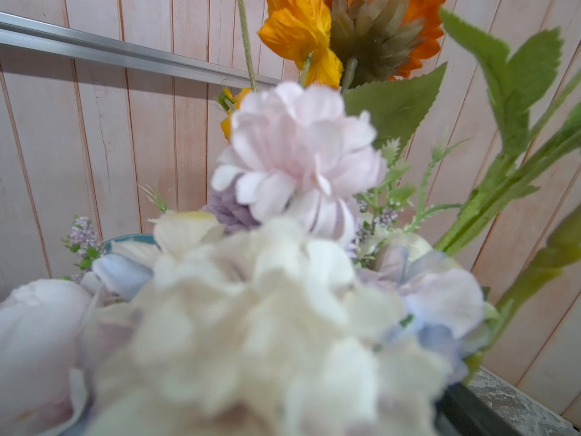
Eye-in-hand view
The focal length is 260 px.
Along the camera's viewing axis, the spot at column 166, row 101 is 18.0 inches out.
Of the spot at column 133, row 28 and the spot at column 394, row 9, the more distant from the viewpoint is the spot at column 133, row 28.
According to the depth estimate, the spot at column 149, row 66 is 15.0 inches from the camera.
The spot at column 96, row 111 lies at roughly 15.4 inches from the camera.
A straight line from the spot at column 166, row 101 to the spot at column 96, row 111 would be 4.3 inches long.
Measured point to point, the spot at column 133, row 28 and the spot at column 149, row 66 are 2.7 inches apart.
